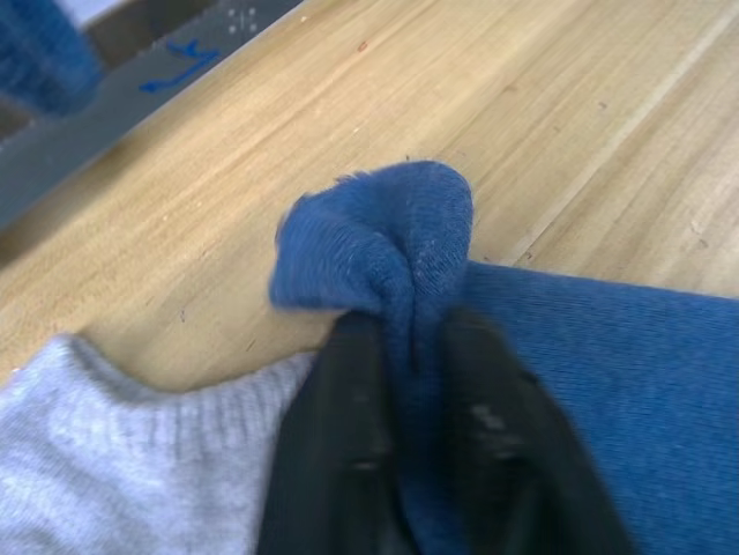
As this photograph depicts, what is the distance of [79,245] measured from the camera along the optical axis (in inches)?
5.21

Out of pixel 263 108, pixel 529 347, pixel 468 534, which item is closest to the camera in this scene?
pixel 468 534

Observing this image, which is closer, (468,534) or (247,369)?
(468,534)

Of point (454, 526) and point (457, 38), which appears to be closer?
point (454, 526)

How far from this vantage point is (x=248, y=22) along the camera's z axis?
0.163 m

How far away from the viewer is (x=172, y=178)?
0.458ft

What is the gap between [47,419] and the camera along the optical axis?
0.349 feet

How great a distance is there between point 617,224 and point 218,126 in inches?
4.97

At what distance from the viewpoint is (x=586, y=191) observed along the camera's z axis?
0.135 meters

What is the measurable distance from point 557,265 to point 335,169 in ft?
0.234

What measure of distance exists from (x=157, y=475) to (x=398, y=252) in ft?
0.227

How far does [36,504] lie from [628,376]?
126mm

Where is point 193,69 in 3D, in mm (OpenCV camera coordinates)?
(-58, -70, 156)

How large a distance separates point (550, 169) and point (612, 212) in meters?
0.022

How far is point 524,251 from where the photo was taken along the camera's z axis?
0.421ft

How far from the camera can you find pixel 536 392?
0.067 meters

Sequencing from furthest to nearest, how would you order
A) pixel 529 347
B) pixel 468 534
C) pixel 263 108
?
pixel 263 108 → pixel 529 347 → pixel 468 534

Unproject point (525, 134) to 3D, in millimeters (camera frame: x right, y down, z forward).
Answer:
(52, -44, 143)

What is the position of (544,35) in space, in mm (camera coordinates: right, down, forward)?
(65, -84, 158)

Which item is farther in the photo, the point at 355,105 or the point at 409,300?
the point at 355,105

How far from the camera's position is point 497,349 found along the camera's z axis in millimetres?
73

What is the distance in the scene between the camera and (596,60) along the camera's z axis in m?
0.153

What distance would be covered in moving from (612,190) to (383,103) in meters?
0.076
